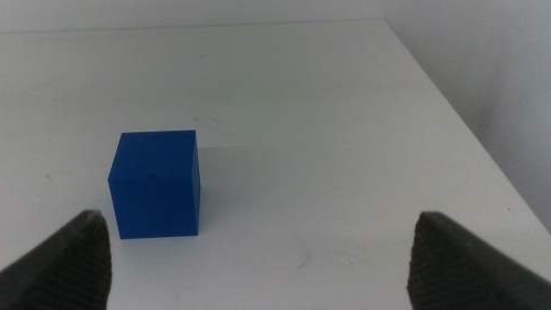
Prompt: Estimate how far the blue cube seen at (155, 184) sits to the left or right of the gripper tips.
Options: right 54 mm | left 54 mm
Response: left 54 mm

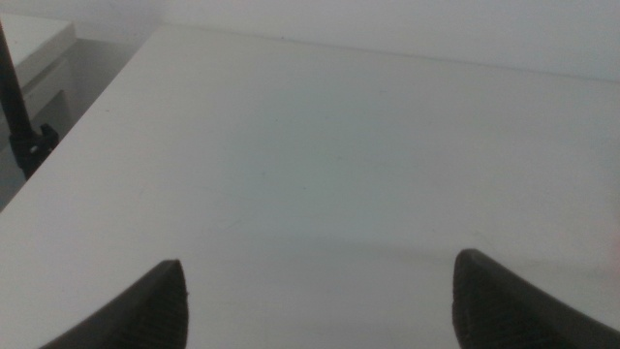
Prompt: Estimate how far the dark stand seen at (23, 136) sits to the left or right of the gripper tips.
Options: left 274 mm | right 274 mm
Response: left 274 mm

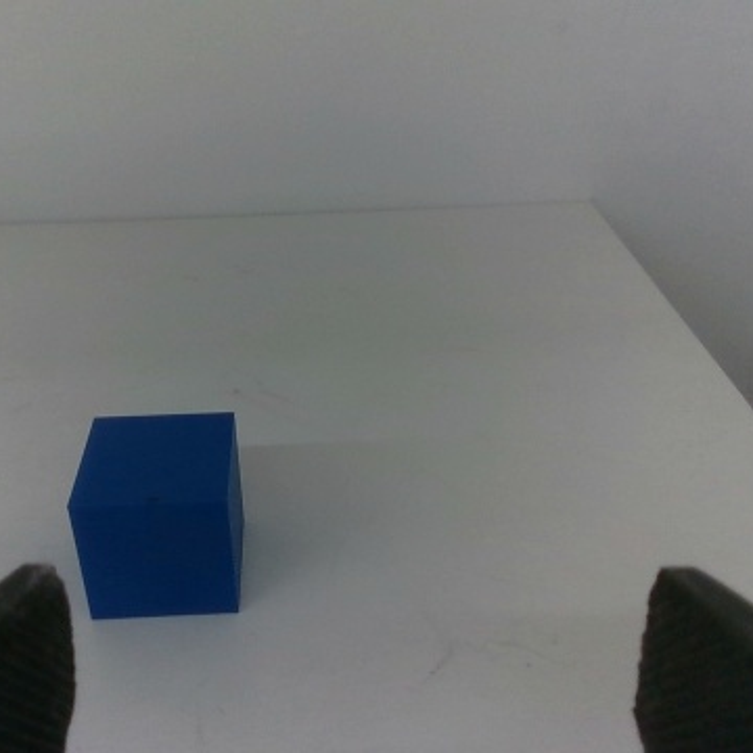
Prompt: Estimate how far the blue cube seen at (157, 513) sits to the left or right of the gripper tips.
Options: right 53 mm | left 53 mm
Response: left 53 mm

